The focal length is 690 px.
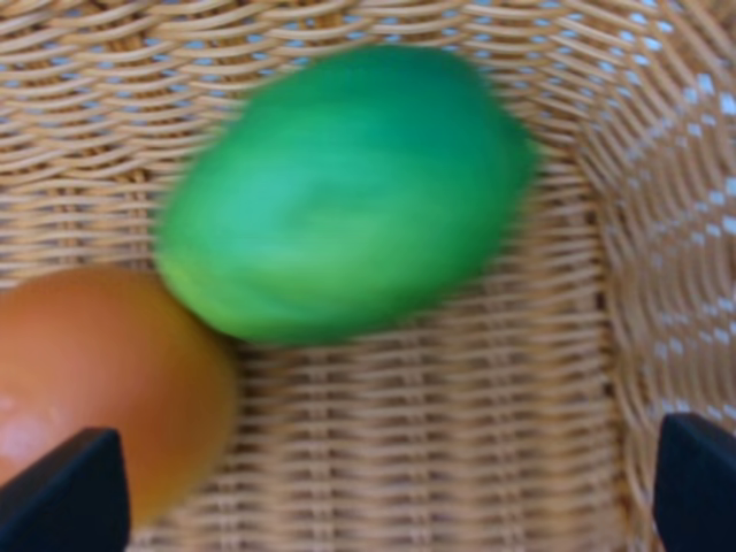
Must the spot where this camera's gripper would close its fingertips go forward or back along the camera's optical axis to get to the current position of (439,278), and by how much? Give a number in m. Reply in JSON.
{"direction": "forward", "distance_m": 0.028}

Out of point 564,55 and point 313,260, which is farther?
point 564,55

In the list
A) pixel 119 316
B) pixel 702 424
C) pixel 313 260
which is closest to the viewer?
pixel 702 424

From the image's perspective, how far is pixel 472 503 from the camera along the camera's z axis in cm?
19.3

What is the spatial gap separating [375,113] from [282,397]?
9.1cm

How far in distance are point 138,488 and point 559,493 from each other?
0.11 meters

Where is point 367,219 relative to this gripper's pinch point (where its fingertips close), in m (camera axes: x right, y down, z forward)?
(-0.004, -0.043, 0.021)

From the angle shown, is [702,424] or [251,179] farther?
[251,179]

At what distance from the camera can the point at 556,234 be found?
20.2 centimetres

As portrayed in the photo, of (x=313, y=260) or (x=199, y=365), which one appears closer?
(x=313, y=260)

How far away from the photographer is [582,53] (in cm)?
17.6

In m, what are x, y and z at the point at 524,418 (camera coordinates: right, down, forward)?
(0.044, 0.038, 0.194)

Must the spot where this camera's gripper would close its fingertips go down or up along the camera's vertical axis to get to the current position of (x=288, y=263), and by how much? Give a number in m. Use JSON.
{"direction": "up", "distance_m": 0.034}

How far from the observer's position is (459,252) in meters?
0.15

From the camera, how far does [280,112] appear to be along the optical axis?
15.2 cm

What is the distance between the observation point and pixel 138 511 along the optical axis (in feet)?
0.51

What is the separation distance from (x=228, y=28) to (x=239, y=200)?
0.165 feet

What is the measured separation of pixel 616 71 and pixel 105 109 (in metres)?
0.14

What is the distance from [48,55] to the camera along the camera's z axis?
0.580ft

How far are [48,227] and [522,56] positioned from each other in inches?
5.81

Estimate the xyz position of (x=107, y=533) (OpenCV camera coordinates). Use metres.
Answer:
(-0.041, 0.040, 0.112)

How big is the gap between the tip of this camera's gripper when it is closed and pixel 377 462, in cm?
7.9

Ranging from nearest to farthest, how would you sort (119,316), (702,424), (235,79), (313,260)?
(702,424) → (313,260) → (119,316) → (235,79)

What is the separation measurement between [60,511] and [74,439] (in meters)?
0.02

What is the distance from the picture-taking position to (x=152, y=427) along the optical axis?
15.4 cm

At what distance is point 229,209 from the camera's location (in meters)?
0.15

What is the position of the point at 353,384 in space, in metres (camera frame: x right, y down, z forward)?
(-0.004, 0.030, 0.199)
